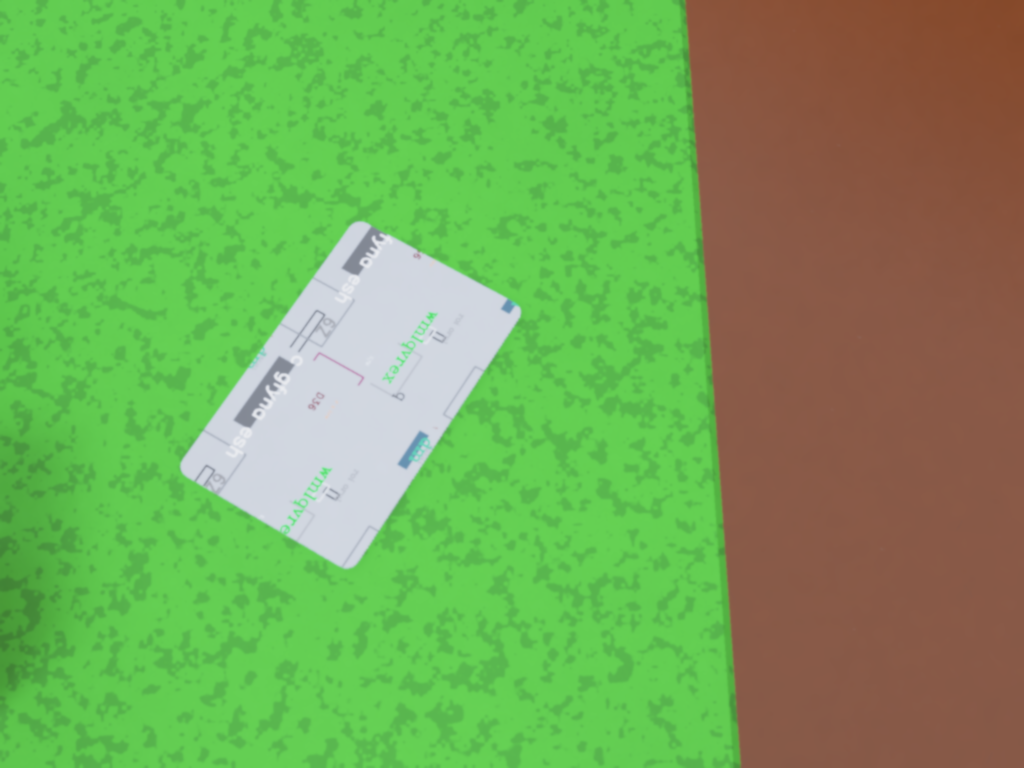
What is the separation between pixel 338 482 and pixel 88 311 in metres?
0.085

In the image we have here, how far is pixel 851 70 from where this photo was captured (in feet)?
4.826

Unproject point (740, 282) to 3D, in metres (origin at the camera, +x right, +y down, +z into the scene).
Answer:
(0.179, -0.079, 1.394)

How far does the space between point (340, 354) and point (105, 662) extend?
0.100 m

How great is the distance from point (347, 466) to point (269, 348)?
4.0 centimetres

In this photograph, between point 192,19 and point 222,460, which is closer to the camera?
point 222,460

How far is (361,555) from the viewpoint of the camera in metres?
0.452

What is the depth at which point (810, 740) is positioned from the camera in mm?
1251

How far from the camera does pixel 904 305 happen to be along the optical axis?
1.385 metres

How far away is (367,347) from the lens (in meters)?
0.475

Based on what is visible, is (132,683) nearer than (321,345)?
Yes

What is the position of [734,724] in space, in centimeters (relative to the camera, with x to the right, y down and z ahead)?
(5.4, 8.3, 43.6)

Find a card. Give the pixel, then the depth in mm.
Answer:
(351,393), 470 mm

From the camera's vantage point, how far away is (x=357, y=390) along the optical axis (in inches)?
18.50

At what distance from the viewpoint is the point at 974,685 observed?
4.153ft

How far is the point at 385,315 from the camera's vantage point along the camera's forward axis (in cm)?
47.9

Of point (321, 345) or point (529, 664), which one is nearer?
point (529, 664)
